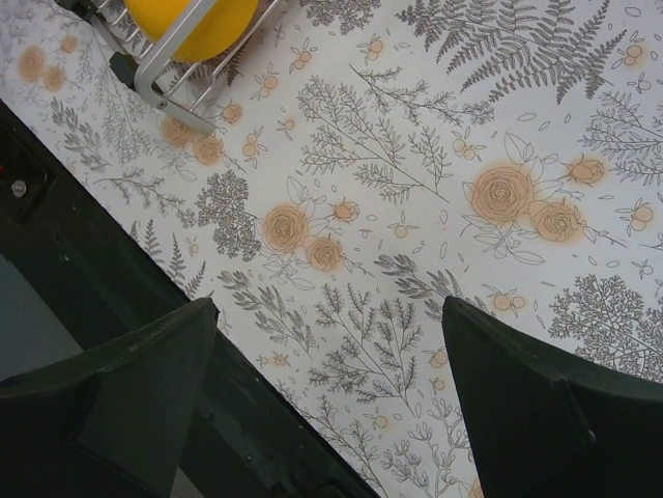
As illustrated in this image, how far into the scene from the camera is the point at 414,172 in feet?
1.020

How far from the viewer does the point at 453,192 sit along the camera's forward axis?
302 mm

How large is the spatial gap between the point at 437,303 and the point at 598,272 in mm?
109

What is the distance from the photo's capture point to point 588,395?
6.4 centimetres

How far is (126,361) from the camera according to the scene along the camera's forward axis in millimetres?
86

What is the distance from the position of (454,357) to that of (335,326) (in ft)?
0.650

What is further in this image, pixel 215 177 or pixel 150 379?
pixel 215 177

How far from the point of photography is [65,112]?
1.386 feet

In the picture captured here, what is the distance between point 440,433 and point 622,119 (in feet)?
0.827

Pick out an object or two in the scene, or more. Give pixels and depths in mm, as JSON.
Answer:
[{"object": "table", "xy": [497, 125], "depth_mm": 294}]

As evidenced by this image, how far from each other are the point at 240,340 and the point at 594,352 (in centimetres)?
26.9

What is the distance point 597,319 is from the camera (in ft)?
0.891

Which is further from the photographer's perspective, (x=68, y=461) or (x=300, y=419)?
(x=300, y=419)

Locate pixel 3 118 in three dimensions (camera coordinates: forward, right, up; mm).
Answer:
(453, -369, 151)

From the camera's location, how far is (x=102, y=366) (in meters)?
0.081

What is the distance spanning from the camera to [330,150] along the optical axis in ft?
1.089

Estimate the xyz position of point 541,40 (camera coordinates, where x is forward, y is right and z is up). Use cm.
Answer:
(28.6, 14.9, 15.1)

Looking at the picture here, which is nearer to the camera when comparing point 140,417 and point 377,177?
point 140,417
